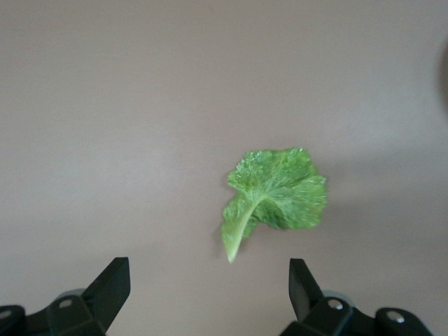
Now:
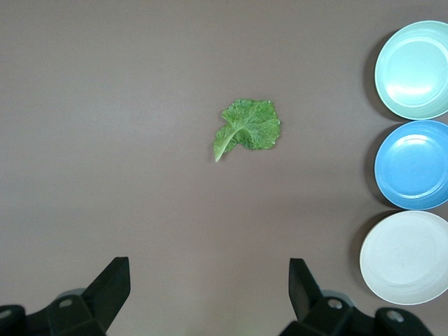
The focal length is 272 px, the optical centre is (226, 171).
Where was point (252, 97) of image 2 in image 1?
[271, 146]
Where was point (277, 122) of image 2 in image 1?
[321, 181]
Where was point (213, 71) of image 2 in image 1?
[203, 115]
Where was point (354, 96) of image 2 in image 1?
[434, 119]
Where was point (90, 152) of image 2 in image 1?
[23, 272]
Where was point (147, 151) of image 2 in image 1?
[115, 256]
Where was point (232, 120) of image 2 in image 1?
[245, 188]
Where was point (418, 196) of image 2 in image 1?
out of view
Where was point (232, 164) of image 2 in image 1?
[256, 258]
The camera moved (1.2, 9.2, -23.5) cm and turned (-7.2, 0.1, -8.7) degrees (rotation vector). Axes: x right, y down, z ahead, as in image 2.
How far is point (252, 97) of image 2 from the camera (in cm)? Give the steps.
In image 1: (271, 146)
Lens distortion: small
Corrected for the turn = (271, 146) rotated by (7.2, -0.1, 8.7) degrees = (277, 118)
Parallax in x = 277 - 252 = 25 px
Pixels from centre = 277 - 226 = 51 px
Depth = (focal length * move right - pixels from centre * move ahead) / parallax = (272 * 1.2 - 51 * (-23.5)) / 25 = (326.4 - (-1198.5)) / 25 = 1524.9 / 25 = 61.0 cm
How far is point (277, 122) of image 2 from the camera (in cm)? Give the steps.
In image 1: (321, 181)
Lens distortion: small
Corrected for the turn = (321, 181) rotated by (7.2, -0.1, 8.7) degrees = (320, 161)
Parallax in x = 320 - 277 = 43 px
Pixels from centre = 320 - 226 = 94 px
Depth = (focal length * move right - pixels from centre * move ahead) / parallax = (272 * 1.2 - 94 * (-23.5)) / 43 = (326.4 - (-2209)) / 43 = 2535.4 / 43 = 59.0 cm
